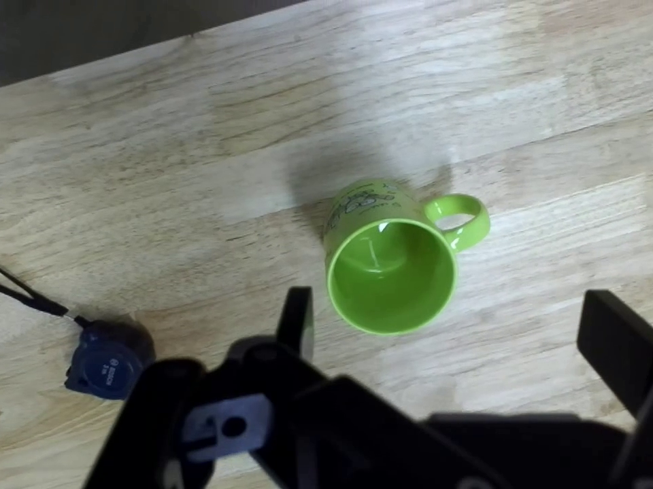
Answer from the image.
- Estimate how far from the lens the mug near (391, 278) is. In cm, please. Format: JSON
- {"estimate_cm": 40}
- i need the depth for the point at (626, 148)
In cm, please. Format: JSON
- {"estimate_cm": 39}
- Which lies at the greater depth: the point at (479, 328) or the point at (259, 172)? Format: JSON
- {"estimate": "point at (479, 328)"}
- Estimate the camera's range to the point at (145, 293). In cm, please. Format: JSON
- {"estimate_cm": 42}
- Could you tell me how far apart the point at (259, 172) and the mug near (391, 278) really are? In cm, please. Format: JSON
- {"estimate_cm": 13}
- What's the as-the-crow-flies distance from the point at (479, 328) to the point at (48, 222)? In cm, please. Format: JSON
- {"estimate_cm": 37}
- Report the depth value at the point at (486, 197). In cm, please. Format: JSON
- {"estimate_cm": 40}
